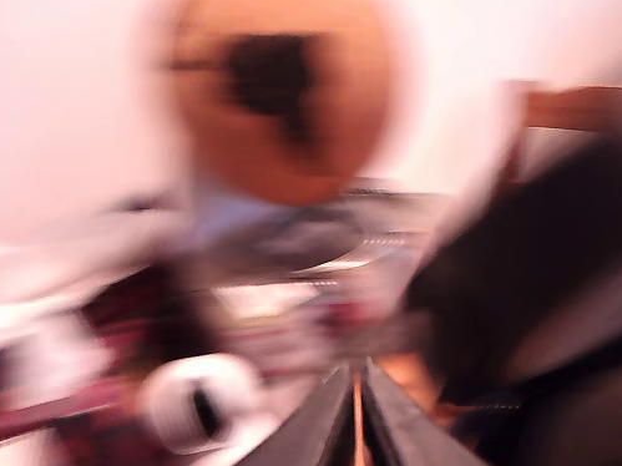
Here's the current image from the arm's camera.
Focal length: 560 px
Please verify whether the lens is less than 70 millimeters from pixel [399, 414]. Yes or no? no
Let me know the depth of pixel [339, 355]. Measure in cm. 57.2 centimeters
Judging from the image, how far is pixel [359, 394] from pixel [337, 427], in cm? 1.8 centimeters
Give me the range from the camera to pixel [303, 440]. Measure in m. 0.092 meters
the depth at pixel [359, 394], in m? 0.115 meters
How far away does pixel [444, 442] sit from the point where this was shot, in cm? 8.9 centimeters
